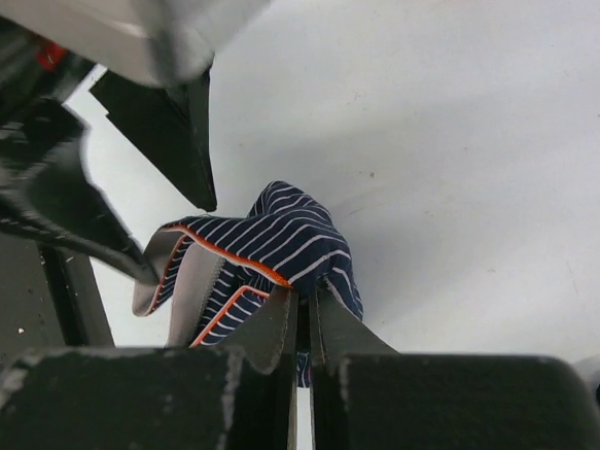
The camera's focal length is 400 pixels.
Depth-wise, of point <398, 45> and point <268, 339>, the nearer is point <268, 339>.
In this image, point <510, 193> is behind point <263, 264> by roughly 213 mm.
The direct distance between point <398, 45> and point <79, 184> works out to 309 mm.
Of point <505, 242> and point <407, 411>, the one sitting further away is point <505, 242>.
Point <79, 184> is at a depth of 138 mm.
